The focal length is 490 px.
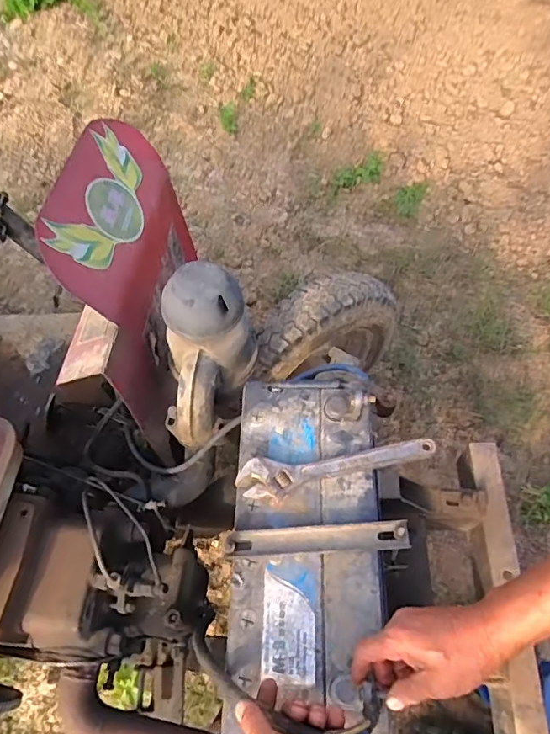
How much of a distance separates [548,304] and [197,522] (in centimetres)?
131.0

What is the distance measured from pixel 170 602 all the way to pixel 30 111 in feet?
6.781

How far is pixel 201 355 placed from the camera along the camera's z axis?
72.7 cm

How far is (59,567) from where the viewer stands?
0.614 metres

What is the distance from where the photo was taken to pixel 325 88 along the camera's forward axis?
6.748ft

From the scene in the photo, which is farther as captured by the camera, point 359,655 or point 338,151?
point 338,151

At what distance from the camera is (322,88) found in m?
2.041

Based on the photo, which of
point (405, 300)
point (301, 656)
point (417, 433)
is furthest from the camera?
point (405, 300)

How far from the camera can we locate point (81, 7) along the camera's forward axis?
7.652ft

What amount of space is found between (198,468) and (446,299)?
115.5 centimetres

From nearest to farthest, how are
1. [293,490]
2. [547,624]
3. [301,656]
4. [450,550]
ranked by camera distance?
[547,624] < [301,656] < [293,490] < [450,550]

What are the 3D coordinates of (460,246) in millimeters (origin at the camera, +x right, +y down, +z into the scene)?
(643, -411, 1746)

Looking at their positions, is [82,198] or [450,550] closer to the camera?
[82,198]

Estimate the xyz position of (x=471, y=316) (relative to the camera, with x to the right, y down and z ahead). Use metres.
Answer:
(0.623, -0.153, 1.574)

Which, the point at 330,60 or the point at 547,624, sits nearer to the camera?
the point at 547,624

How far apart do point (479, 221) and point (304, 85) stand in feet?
2.891

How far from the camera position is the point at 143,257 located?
31.03 inches

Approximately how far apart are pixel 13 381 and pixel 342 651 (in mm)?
1022

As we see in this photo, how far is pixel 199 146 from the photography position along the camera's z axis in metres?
1.939

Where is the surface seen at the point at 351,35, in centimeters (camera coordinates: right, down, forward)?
(33.6, -143.3, 228.7)

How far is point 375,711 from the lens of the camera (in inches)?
16.38

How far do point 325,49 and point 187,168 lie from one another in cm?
83.1

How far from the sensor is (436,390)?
1446 mm
